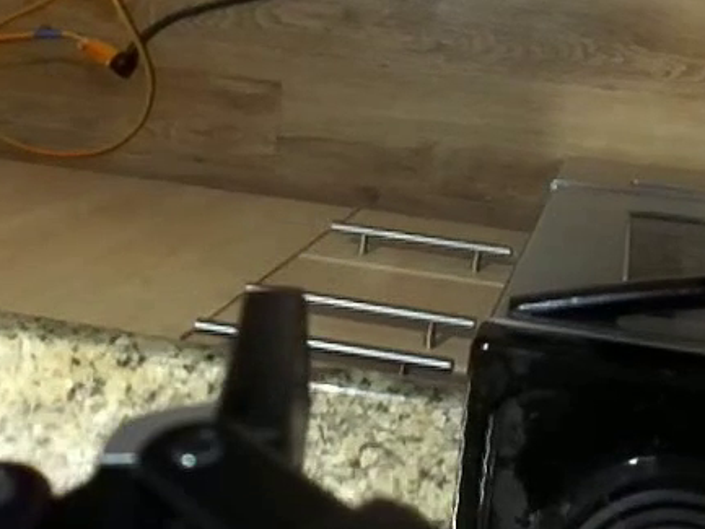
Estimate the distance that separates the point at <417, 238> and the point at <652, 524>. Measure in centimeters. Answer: Around 71.4 cm.
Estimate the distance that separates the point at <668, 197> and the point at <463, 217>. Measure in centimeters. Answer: Around 43.7 cm.
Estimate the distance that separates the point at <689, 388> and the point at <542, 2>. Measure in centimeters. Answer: Around 106.0 cm.
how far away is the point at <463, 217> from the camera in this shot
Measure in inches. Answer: 69.4 in, roughly.
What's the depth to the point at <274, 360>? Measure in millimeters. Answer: It's about 136 mm away.
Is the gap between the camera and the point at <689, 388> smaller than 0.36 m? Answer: no
